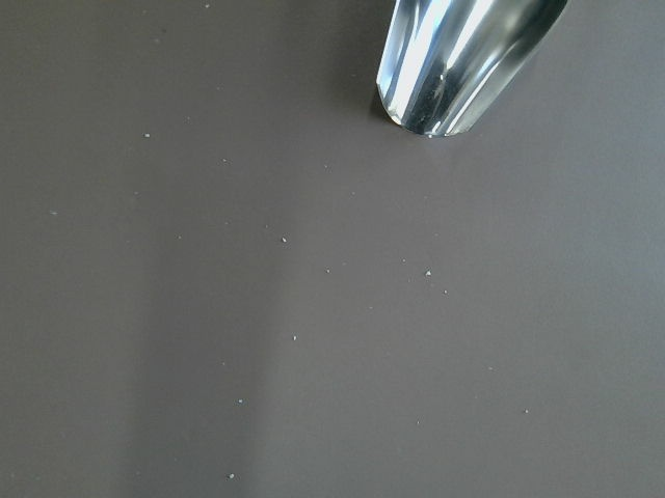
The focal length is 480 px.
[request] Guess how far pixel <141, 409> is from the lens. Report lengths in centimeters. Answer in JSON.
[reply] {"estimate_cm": 34.3}
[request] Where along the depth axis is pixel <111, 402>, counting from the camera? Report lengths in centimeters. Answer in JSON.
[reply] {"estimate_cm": 34.3}
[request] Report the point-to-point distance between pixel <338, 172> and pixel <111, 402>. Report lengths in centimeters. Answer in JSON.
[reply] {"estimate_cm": 23.0}
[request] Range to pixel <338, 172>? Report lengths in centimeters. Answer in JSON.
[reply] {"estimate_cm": 33.1}
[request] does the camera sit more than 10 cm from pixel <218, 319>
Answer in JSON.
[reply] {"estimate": true}
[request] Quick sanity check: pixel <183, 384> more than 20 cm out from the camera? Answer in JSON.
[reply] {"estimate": true}
